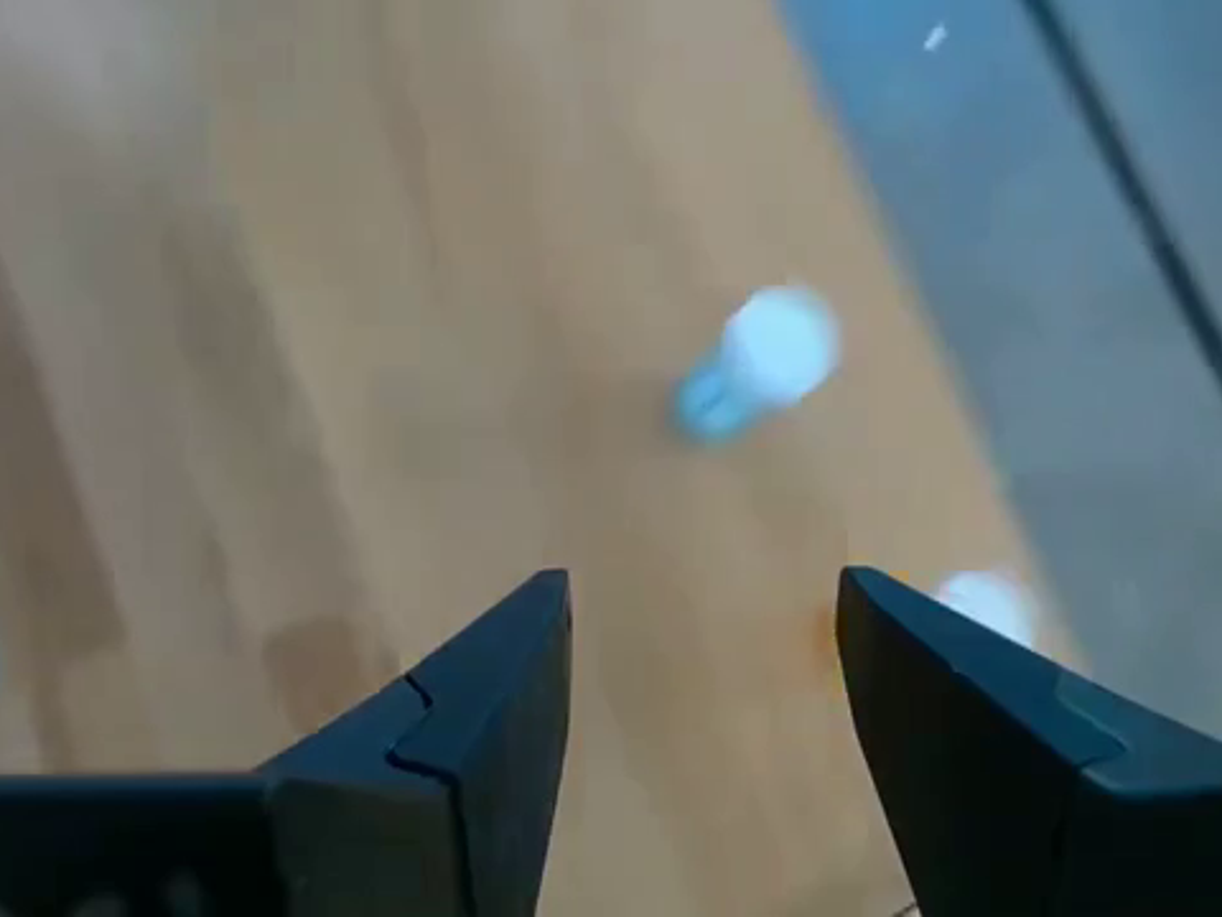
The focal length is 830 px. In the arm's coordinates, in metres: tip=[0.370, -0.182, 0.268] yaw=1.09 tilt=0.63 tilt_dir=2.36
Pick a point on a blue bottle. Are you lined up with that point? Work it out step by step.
Blue bottle: at (747, 362)
Going straight down, the gripper lands at: (582, 630)
Error right in the picture ≈ 0.029 m
Error up in the picture ≈ 0.059 m
Picture right, in the arm's axes = (cos(yaw), sin(yaw)) = (cos(1.09), sin(1.09)) = (0.462, 0.887)
Picture up, in the arm's axes = (-sin(yaw), cos(yaw)) = (-0.887, 0.462)
Move = error right * picture right + error up * picture up = 0.029 * (0.462, 0.887) + 0.059 * (-0.887, 0.462) = (-0.039, 0.053) m
New position = tip + move = (0.370, -0.182) + (-0.039, 0.053) = (0.331, -0.129) m
Distance to move = sqrt((-0.039)^2 + 0.053^2) = 0.066 m
Lined up (within 0.02 m)? 0.066 >= 0.02, so no
